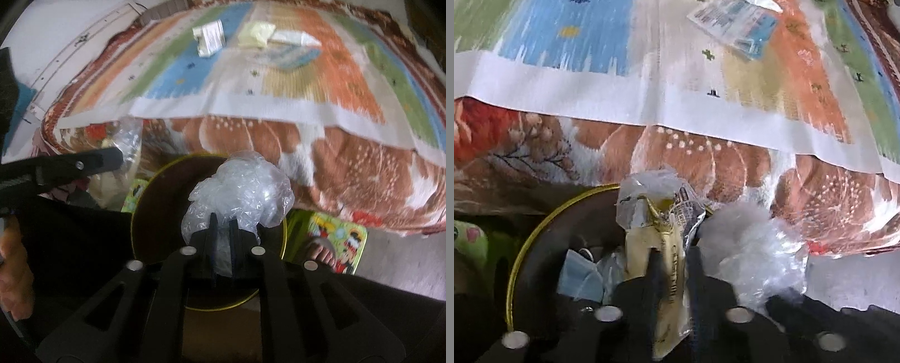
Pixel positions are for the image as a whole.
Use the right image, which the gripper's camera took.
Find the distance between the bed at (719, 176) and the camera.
Somewhere near 28.4 cm.
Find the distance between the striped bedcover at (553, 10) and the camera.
Somewhere near 24.6 cm.
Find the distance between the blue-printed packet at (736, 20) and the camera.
Somewhere near 35.7 cm.
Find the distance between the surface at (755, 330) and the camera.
Somewhere near 7.0 cm.
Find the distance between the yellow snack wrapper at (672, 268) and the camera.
Somewhere near 11.1 cm.
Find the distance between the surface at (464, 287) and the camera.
Somewhere near 33.8 cm.
